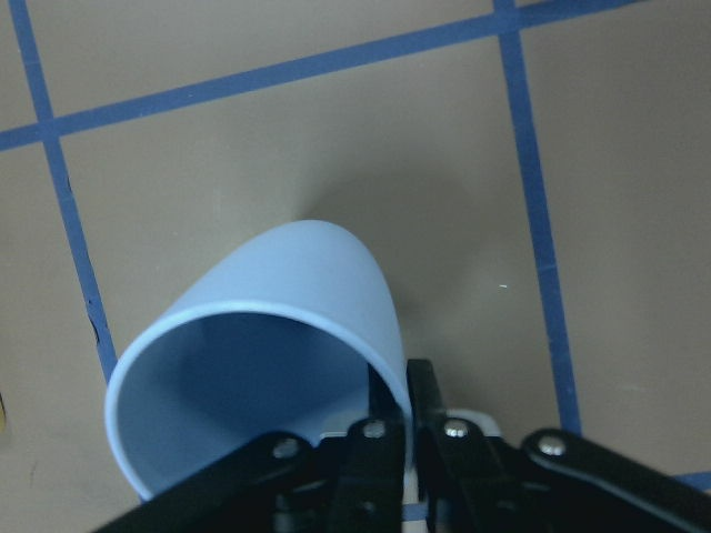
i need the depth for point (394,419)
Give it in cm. 12.1 cm
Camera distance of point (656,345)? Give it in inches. 9.3 in
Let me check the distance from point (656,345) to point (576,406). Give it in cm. 4.6 cm
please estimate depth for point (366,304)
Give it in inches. 5.9 in
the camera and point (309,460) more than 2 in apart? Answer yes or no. Yes
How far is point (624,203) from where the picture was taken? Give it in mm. 232 mm
